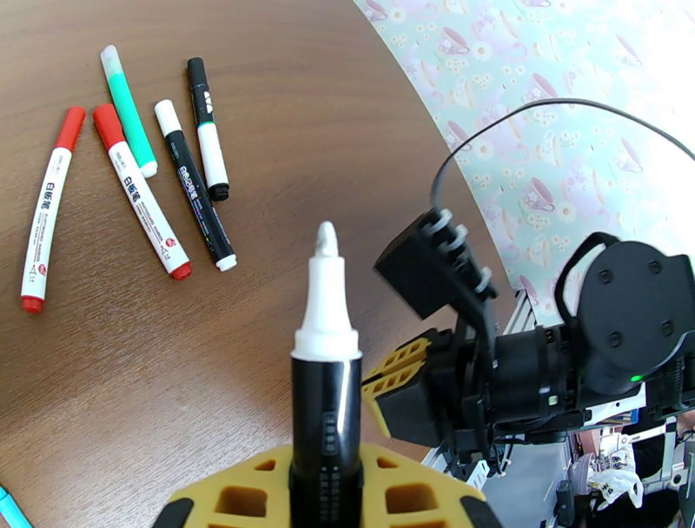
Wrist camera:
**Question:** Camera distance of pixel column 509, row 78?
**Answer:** 52.0 centimetres.

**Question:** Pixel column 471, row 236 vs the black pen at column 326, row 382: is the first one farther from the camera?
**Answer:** yep

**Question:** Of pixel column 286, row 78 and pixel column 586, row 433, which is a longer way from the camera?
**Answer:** Looks like pixel column 586, row 433.

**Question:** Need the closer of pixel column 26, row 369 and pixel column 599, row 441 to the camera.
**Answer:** pixel column 26, row 369

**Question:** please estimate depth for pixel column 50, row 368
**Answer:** The depth is 16.0 centimetres.

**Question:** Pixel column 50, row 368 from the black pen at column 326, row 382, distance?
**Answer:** roughly 19.1 centimetres

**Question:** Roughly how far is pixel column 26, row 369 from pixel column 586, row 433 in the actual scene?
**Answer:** Best guess: 105.1 centimetres.

